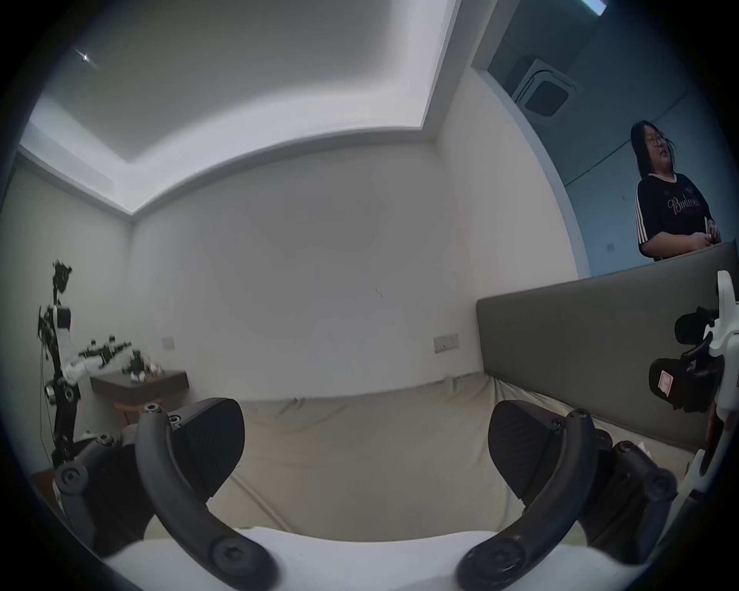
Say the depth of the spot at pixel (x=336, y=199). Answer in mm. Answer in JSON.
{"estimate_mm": 1461}
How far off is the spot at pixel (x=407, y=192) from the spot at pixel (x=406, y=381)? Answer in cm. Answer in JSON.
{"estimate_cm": 132.9}
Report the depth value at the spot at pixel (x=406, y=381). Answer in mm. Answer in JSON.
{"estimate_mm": 1358}
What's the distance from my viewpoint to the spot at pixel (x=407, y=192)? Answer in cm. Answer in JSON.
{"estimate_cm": 148.1}
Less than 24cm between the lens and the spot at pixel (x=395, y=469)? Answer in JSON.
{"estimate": false}
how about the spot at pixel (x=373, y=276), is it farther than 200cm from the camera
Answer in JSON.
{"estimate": false}
